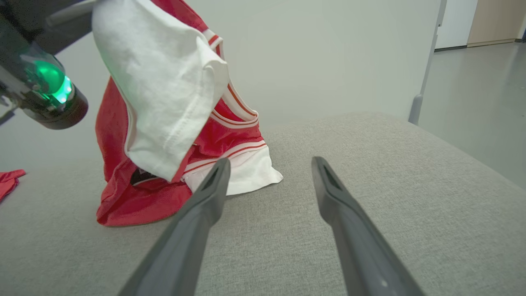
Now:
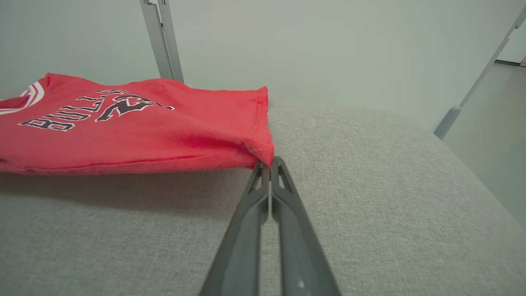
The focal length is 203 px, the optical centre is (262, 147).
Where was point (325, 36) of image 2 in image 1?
[298, 69]
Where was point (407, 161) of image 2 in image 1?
[383, 137]
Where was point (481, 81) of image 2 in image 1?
[428, 71]
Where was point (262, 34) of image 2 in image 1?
[250, 79]
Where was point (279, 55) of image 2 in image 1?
[266, 91]
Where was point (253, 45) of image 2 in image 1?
[245, 89]
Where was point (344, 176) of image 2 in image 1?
[344, 155]
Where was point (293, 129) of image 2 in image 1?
[299, 137]
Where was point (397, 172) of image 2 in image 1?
[378, 145]
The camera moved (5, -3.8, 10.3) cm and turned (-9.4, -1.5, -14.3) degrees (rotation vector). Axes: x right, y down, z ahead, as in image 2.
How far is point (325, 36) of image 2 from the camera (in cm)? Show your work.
Match in image 1: (298, 69)
Lens distortion: small
Corrected for the turn = (298, 69) rotated by (9.4, 1.5, 14.3) degrees = (331, 41)
Parallax in x = 331 - 325 = 6 px, too small to triangulate
Estimated depth ≈ 56.3 cm
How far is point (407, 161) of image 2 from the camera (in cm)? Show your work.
Match in image 1: (383, 137)
Lens distortion: small
Corrected for the turn = (383, 137) rotated by (9.4, 1.5, 14.3) degrees = (394, 135)
Parallax in y = 135 - 161 = -26 px
Pixels from centre = 135 - 147 = -12 px
Depth = (focal length * move down - pixels from centre * move ahead) / parallax = (203 * (-3.8) - (-12) * 10.3) / (-26) = (-771.4 - (-123.6)) / (-26) = -647.8 / (-26) = 24.9 cm
